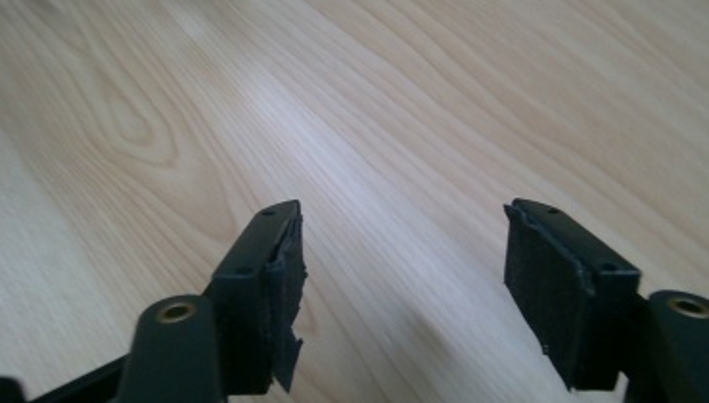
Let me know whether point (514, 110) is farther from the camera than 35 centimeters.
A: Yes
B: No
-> B: No
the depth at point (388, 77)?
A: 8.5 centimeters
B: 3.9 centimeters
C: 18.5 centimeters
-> C: 18.5 centimeters
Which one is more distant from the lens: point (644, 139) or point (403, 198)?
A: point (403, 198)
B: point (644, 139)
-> B: point (644, 139)
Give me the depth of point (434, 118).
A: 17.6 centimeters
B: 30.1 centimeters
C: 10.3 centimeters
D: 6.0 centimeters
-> A: 17.6 centimeters
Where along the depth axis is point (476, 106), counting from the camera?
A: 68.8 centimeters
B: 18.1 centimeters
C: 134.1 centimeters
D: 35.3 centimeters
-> B: 18.1 centimeters
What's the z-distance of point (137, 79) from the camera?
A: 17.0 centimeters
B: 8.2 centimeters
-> A: 17.0 centimeters
